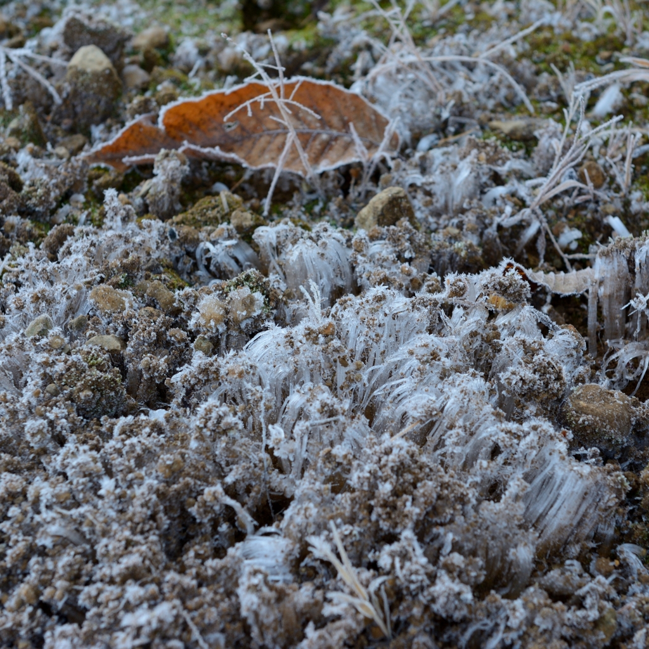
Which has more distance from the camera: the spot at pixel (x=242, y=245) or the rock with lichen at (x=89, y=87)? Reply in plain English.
Comparing the rock with lichen at (x=89, y=87) with the spot at pixel (x=242, y=245), the object at greater depth is the rock with lichen at (x=89, y=87).
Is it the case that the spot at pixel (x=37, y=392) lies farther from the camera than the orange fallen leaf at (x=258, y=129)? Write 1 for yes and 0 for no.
0
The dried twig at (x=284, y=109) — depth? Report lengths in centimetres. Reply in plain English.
The dried twig at (x=284, y=109) lies at roughly 21.9cm from the camera.
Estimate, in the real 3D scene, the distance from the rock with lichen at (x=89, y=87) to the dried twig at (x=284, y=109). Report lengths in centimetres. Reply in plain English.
From the rock with lichen at (x=89, y=87) to the dried twig at (x=284, y=109) it is 6.9cm.
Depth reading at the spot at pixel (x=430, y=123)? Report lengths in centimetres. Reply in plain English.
Seen from the camera, the spot at pixel (x=430, y=123) lies at a depth of 25.4cm.
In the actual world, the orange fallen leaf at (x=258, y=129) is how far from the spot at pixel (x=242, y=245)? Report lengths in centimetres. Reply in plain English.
Going straight from the orange fallen leaf at (x=258, y=129) to the spot at pixel (x=242, y=245) covers 4.0cm.
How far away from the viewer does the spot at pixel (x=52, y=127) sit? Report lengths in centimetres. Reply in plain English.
Seen from the camera, the spot at pixel (x=52, y=127) lies at a depth of 25.7cm.
